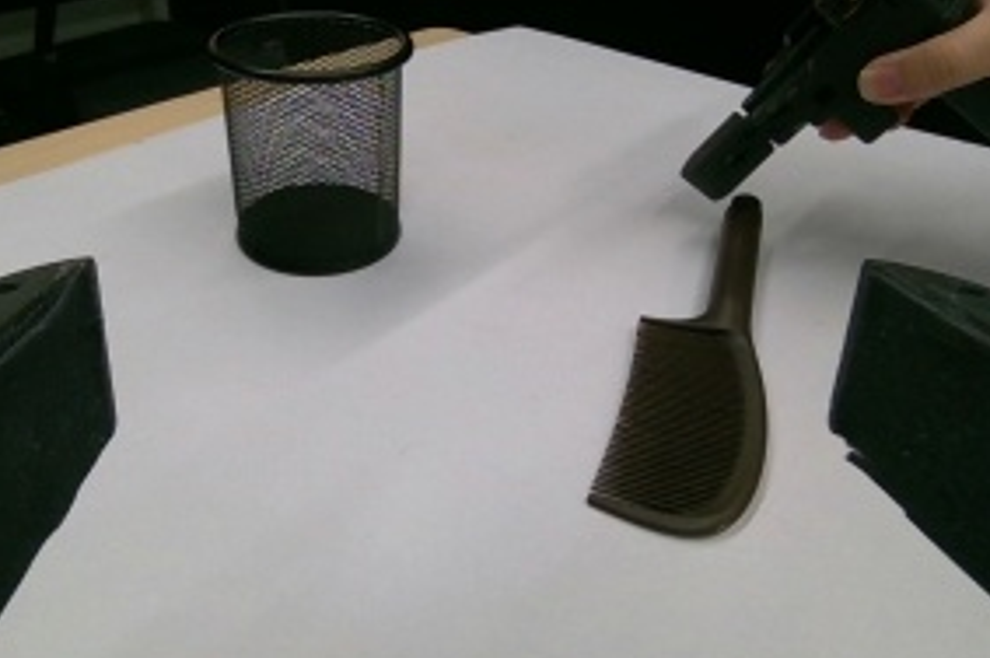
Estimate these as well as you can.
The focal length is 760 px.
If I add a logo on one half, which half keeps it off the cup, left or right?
Right.
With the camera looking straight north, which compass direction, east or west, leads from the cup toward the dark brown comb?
East.
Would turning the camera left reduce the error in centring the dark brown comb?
No.
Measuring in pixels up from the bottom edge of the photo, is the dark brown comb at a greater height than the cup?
No.
